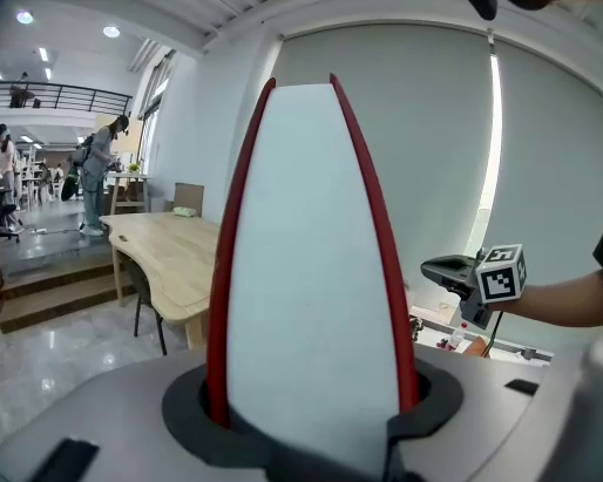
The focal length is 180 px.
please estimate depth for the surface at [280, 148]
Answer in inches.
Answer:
approx. 3.4 inches
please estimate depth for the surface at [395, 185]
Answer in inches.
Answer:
approx. 38.3 inches
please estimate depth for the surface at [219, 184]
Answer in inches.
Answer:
approx. 55.3 inches
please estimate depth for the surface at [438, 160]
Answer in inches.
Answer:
approx. 32.6 inches
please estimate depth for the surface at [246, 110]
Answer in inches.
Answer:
approx. 49.8 inches
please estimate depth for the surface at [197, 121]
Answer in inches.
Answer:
approx. 60.3 inches
